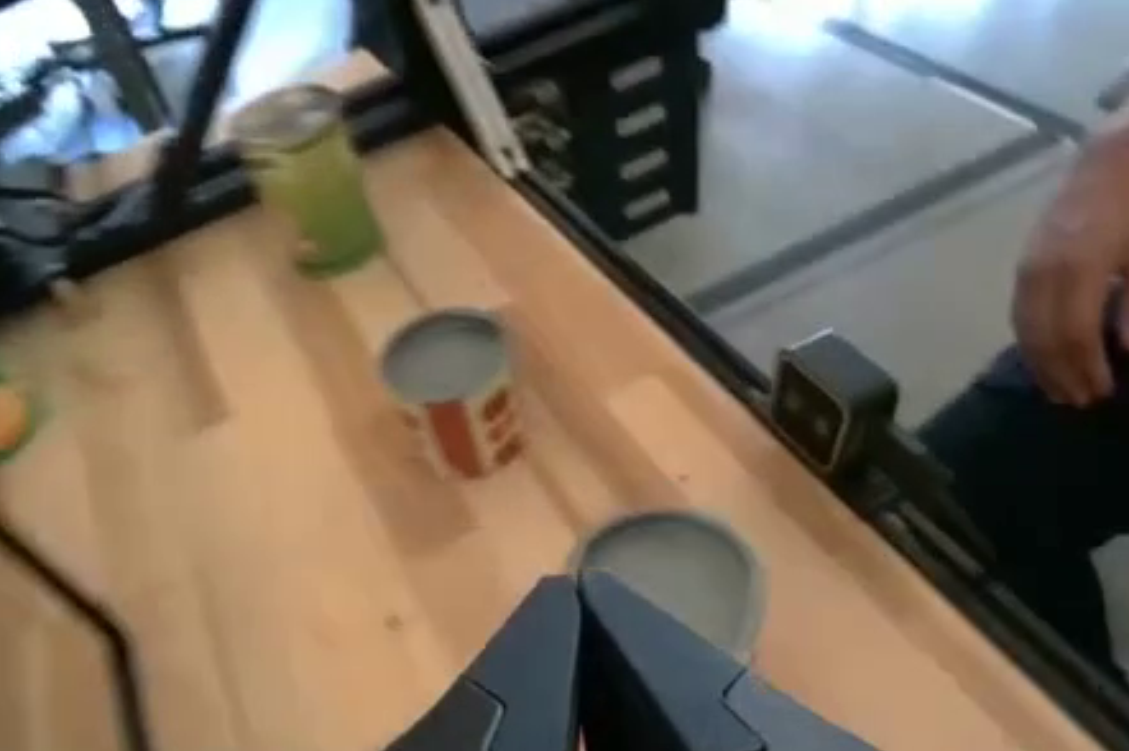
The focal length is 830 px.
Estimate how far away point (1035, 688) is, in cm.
27.9
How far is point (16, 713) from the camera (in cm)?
35.4
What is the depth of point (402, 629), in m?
0.35
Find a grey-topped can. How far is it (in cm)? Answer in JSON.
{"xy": [673, 563], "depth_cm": 33.6}
